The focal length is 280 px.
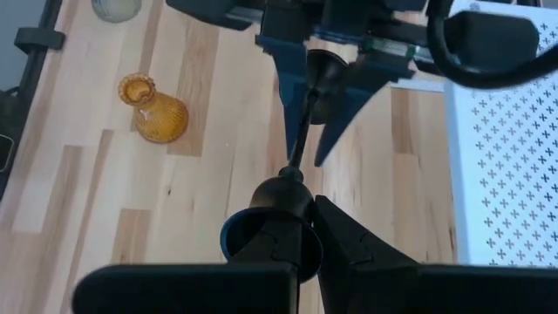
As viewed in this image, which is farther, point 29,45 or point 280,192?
point 29,45

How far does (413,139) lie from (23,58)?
1.807 ft

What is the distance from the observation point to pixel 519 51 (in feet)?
0.399

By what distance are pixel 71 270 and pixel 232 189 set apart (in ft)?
0.676

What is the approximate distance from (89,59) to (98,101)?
0.066m

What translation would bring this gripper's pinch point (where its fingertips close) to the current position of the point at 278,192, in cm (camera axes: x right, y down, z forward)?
(-1.1, -0.8, -1.4)

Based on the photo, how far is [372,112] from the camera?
1.326 feet

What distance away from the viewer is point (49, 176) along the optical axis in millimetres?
350

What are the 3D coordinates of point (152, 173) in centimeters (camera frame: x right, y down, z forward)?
(-16.3, 1.7, 36.0)

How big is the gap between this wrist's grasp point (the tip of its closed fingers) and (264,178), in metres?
0.263

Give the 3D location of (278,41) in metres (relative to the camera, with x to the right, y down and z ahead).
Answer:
(-0.001, -0.059, 0.141)

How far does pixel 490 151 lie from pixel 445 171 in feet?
0.545

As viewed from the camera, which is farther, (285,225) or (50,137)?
(50,137)

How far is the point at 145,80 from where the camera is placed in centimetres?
29.4

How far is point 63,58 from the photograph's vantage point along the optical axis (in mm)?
387

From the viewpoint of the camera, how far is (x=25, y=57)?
38.5 cm

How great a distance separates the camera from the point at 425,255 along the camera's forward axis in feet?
1.190

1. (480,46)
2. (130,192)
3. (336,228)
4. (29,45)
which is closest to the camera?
(336,228)

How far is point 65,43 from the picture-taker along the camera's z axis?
1.289 feet

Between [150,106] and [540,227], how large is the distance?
1.275 feet

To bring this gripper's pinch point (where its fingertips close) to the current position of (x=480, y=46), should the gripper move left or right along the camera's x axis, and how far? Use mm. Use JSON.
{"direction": "right", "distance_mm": 78}

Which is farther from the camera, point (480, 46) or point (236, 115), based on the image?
point (236, 115)

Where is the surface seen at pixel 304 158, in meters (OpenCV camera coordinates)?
(0.033, -0.002, 0.379)

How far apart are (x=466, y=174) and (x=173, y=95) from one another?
351 millimetres

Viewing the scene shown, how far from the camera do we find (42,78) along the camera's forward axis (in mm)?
378

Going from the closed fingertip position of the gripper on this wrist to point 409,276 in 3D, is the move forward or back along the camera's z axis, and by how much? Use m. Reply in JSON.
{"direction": "back", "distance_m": 0.071}

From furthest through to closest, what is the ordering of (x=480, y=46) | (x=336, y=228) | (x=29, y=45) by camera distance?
(x=29, y=45) → (x=480, y=46) → (x=336, y=228)
